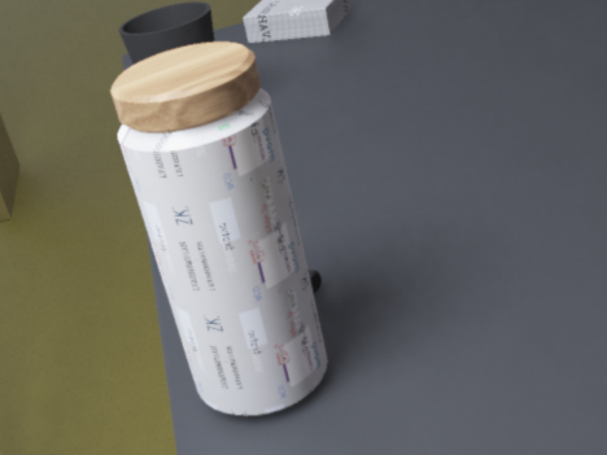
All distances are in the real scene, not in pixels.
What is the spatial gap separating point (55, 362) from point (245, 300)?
4.175ft

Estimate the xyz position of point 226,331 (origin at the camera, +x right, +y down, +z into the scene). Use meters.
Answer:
(-0.031, 0.042, 0.351)

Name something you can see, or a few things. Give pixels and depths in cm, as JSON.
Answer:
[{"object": "jar", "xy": [222, 224], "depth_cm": 32.7}, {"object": "box", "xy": [297, 14], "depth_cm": 82.4}]

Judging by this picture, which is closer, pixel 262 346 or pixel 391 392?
pixel 262 346

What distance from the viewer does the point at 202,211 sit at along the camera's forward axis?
323 mm

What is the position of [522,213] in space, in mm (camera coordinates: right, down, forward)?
(117, -8, 487)

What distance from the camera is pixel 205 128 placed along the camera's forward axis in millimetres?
313

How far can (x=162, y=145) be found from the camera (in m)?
0.31

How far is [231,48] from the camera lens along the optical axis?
0.34 metres

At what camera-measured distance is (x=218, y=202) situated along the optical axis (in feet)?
1.06

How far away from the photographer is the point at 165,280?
35.6cm

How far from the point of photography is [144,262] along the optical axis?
1781 mm

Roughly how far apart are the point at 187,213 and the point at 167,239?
0.02 m

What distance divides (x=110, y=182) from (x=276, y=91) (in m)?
1.52

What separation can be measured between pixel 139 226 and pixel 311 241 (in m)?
1.47

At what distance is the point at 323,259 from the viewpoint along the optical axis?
48.2 cm
